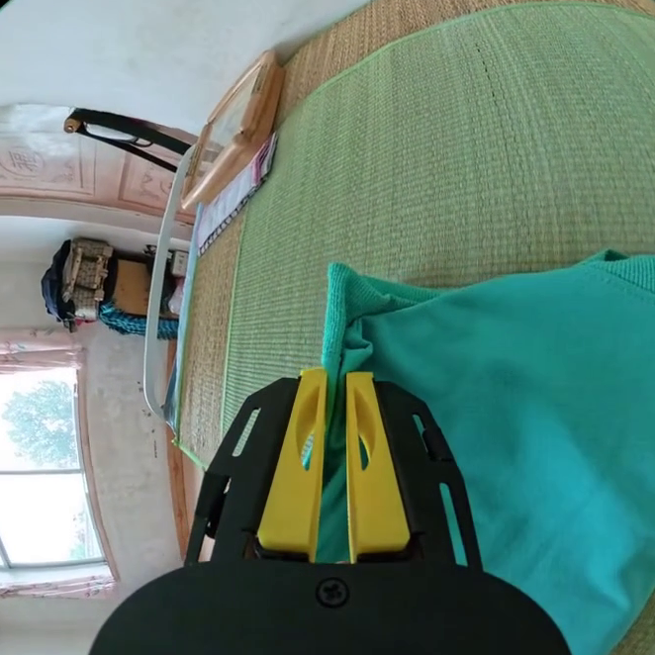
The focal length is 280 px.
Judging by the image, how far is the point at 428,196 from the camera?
28.9 cm

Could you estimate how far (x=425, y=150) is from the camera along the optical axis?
298mm

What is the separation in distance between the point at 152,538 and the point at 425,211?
4.67 meters

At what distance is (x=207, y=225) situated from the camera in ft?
2.58

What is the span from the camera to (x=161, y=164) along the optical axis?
43.92 inches

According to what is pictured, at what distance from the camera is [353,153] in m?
0.39

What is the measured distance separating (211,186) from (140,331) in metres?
2.49

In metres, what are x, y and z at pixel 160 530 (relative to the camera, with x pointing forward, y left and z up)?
(2.791, 2.429, -2.741)

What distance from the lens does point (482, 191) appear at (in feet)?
0.80

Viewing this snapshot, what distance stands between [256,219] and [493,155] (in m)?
0.48

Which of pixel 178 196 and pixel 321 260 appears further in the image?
pixel 178 196

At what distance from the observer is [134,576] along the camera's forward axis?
7.798 feet

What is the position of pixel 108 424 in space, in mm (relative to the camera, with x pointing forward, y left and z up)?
(2564, 2644, -1035)

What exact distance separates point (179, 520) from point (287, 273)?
4.19 metres

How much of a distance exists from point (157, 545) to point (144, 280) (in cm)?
362.2

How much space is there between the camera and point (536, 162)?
7.97 inches

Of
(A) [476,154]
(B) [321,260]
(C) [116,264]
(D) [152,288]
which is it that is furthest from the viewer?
(C) [116,264]

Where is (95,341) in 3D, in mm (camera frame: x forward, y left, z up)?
(2505, 2617, -42)

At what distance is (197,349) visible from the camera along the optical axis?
2.504ft

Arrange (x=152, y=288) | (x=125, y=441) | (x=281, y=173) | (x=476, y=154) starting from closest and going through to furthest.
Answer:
(x=476, y=154) → (x=281, y=173) → (x=152, y=288) → (x=125, y=441)

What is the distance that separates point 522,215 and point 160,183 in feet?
6.38

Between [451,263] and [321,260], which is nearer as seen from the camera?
[451,263]

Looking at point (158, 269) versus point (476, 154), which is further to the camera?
point (158, 269)
